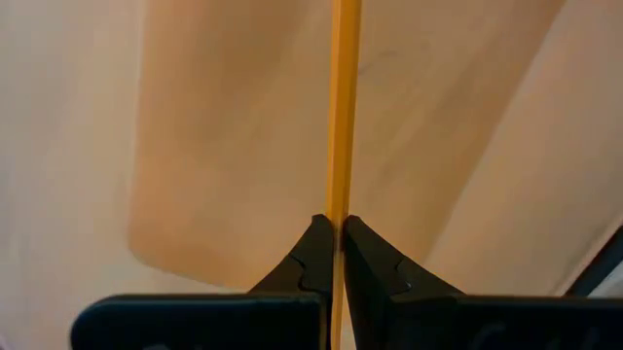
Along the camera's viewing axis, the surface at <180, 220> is 6.9 in out.
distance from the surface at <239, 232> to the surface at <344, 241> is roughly 3.9 in
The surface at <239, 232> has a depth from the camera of 7.0 in.
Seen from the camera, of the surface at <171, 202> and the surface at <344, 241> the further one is the surface at <171, 202>.
